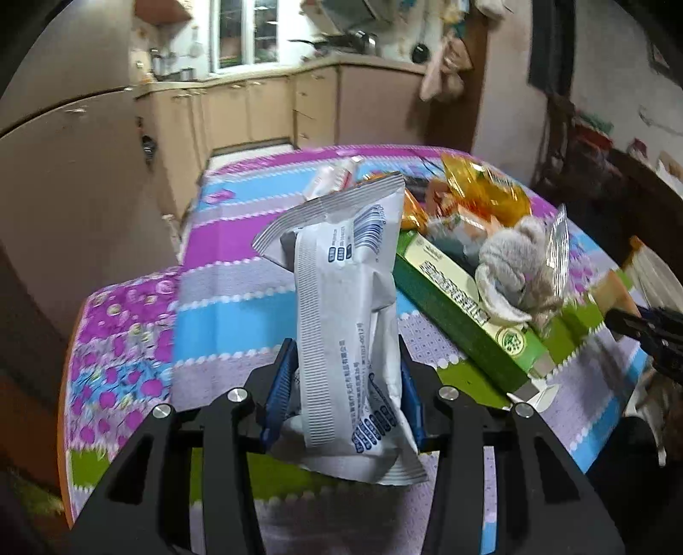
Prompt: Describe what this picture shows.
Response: A black gripper holds a white packet with blue print over a colorful striped tablecloth, with a green box and assorted wrappers on the table and kitchen cabinets behind.

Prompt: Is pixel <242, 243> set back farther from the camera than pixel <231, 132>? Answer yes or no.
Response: no

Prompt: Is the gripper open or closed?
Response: Closed around an item

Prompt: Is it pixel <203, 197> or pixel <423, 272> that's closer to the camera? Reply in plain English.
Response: The closer one is pixel <423, 272>.

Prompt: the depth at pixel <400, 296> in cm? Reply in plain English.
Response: About 20.2 centimetres from the camera.

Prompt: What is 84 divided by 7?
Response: 12

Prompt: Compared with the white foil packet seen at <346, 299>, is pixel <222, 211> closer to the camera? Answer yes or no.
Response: no

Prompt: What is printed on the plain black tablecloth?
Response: The tablecloth isn't plain black; it has colorful stripes in purple, blue, green and grey.

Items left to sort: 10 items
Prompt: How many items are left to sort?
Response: 10 items

